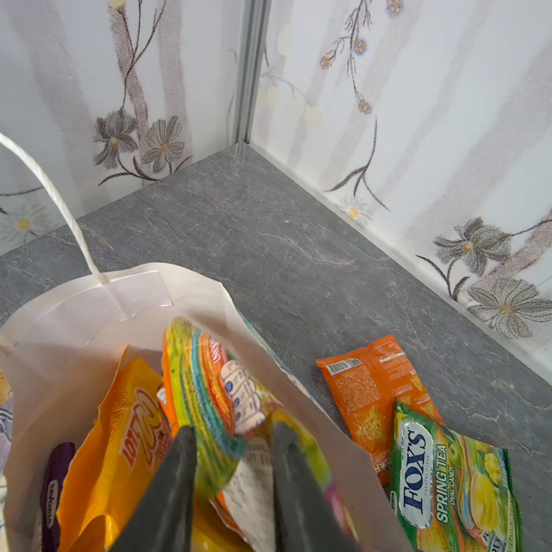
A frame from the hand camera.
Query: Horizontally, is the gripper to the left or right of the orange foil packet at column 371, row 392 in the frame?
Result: left
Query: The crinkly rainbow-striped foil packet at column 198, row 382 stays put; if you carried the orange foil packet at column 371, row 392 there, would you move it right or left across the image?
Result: left
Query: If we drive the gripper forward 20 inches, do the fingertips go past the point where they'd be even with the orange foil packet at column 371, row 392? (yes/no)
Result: yes
